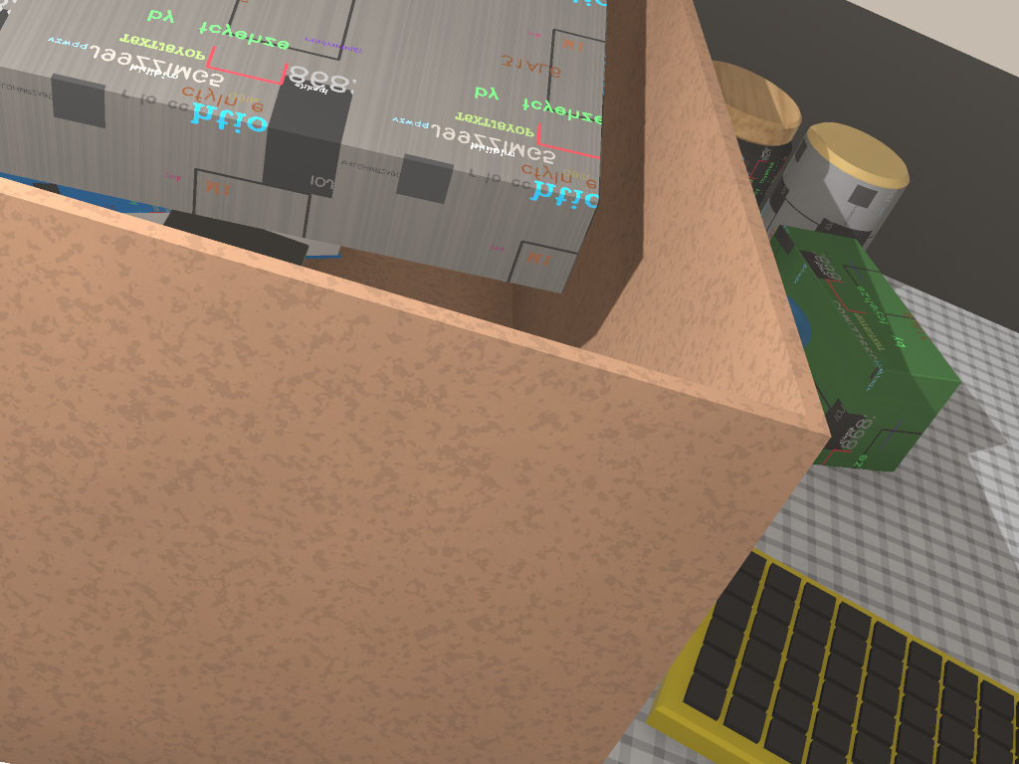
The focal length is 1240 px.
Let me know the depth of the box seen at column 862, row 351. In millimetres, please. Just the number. 682
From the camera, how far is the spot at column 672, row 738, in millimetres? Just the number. 520
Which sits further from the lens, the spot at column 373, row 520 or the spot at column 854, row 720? spot at column 854, row 720
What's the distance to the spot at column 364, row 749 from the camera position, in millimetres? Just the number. 406
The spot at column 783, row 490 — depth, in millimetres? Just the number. 335
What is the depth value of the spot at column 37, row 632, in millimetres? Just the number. 369
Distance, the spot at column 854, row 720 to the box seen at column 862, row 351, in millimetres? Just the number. 219
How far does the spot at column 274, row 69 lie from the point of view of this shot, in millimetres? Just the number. 460
